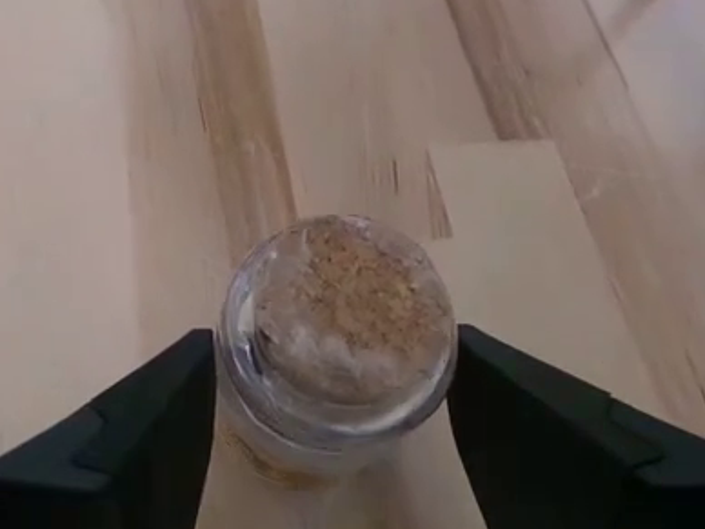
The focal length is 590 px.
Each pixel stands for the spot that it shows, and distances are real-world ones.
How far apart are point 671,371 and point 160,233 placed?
0.471 feet

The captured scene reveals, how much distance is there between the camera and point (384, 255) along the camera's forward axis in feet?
0.33

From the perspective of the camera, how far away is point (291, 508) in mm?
132

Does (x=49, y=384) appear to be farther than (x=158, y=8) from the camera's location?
No

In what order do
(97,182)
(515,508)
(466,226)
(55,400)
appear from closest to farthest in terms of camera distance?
(515,508) → (55,400) → (97,182) → (466,226)

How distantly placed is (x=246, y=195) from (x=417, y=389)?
8.9cm

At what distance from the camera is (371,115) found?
0.18m

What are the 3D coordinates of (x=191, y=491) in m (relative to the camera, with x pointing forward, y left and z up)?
(0.084, 0.023, -0.033)

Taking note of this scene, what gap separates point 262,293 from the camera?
0.09 metres

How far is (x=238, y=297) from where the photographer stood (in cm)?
9.6

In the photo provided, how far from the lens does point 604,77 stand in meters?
0.22

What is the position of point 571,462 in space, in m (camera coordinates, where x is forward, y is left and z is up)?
(0.073, -0.025, -0.023)

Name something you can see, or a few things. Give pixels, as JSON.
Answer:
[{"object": "glass wall", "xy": [238, 360]}]

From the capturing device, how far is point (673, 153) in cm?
20.8

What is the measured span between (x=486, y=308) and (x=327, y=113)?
0.07m

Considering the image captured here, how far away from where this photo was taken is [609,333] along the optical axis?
6.80 inches

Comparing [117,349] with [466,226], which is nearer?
[117,349]

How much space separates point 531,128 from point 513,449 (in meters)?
0.14
